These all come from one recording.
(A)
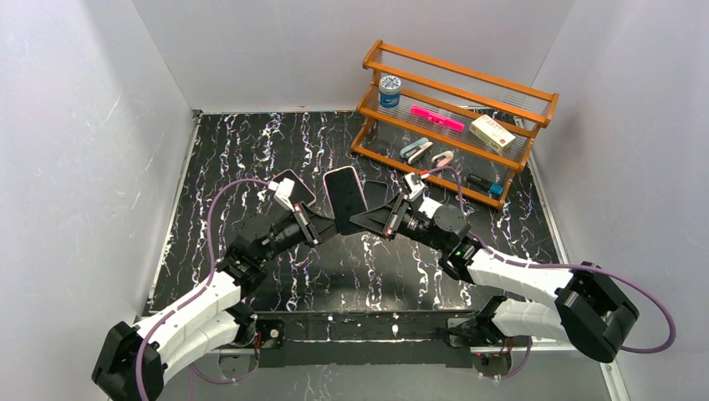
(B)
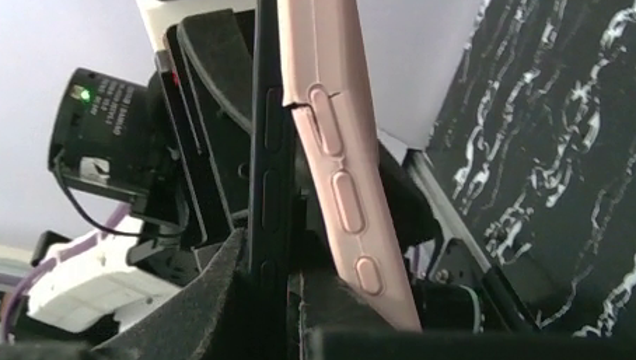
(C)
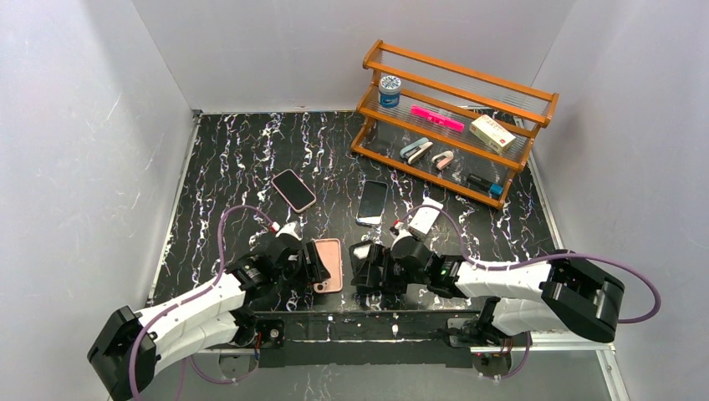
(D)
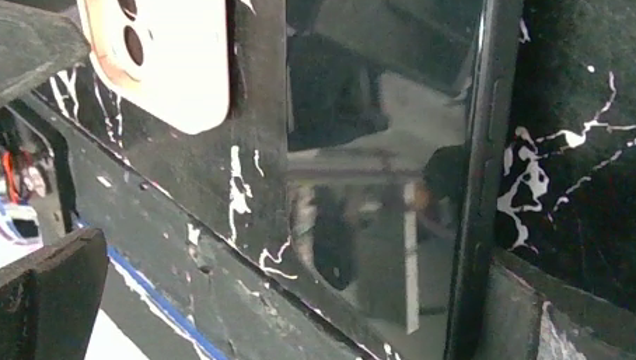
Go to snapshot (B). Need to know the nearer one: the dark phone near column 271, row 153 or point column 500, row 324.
The dark phone near column 271, row 153, it seems.

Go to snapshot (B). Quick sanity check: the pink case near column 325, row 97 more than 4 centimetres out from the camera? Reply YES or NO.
YES.

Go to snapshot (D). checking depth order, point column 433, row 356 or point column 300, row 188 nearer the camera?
Point column 433, row 356 is closer.

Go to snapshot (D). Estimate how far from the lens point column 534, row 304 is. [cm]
Depth: 9.6 centimetres.

